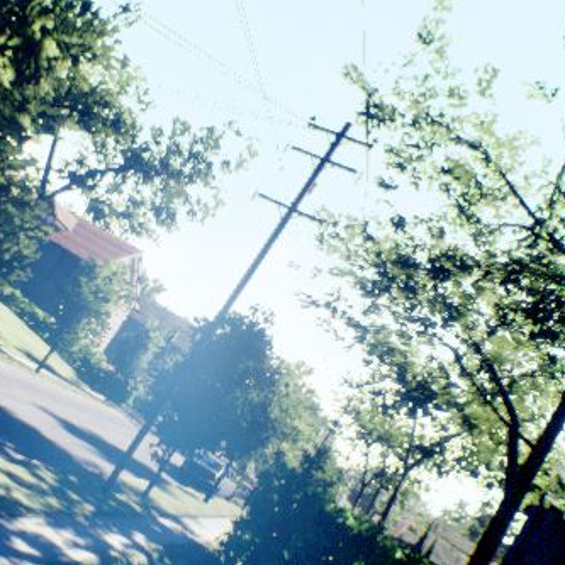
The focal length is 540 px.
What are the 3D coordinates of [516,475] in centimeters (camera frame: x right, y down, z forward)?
(593, 511, 1499)

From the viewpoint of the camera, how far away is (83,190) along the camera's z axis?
28.6 meters

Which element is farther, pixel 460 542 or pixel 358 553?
pixel 460 542

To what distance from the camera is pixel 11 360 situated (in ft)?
77.9

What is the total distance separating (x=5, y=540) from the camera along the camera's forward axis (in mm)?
7003

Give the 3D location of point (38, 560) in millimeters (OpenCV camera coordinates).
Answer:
(-3545, 4044, 7096)

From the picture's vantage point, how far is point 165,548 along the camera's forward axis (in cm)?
1180

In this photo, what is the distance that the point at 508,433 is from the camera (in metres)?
16.5

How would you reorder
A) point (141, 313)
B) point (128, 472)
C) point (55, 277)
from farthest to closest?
1. point (141, 313)
2. point (55, 277)
3. point (128, 472)

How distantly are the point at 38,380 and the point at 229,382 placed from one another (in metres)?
12.9

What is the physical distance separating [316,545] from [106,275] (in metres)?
18.3

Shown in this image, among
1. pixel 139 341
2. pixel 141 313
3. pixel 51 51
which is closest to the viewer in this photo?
pixel 51 51

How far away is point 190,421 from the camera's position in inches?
601

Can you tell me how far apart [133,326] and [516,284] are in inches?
2578

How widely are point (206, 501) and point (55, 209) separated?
37.0m

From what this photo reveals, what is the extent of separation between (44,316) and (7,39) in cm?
3927

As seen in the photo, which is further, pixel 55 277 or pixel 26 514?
pixel 55 277

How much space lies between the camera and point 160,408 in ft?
44.5

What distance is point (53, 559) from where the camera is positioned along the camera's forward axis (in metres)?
7.48

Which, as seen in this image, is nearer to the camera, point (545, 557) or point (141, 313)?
point (545, 557)

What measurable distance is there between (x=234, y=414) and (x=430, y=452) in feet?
117

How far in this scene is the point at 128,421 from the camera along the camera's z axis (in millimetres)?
32554

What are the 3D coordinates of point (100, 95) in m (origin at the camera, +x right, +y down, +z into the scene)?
(-9.74, -9.79, 28.37)
